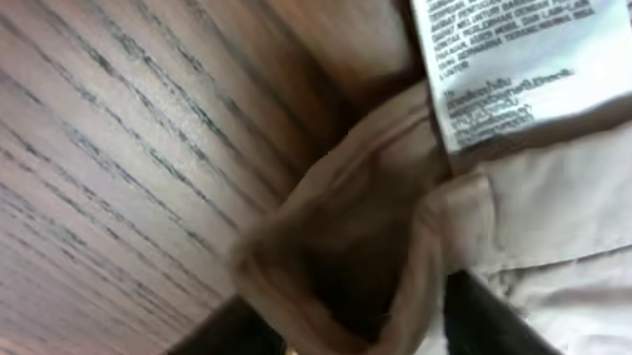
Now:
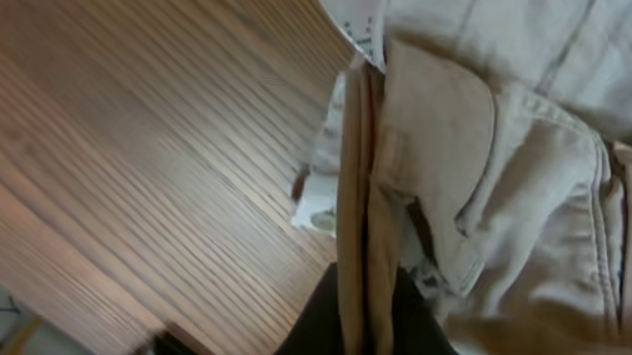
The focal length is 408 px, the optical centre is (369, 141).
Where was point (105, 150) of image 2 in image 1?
out of view
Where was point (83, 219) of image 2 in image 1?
out of view
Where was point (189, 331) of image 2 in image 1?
out of view
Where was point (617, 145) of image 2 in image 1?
out of view
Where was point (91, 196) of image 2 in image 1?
out of view
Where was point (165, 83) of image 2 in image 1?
out of view
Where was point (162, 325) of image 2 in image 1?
out of view
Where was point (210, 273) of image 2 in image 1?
out of view
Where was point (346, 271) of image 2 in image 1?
on the gripper
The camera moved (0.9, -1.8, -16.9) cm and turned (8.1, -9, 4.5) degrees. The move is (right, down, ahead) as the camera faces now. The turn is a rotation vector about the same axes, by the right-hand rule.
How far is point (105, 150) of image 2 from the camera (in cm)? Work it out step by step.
Same point in image 1: out of view, so can't triangulate
Estimated depth ≈ 24.9 cm
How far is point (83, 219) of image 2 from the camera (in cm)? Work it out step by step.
Same point in image 1: out of view, so can't triangulate
Estimated depth ≈ 26.6 cm
